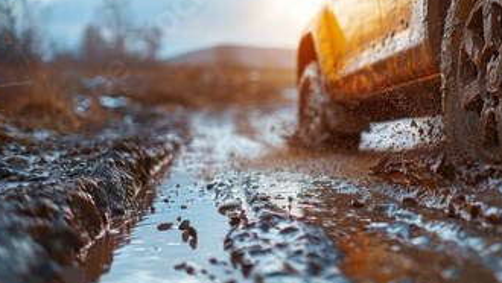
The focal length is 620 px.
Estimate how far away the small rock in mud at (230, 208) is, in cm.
260.0
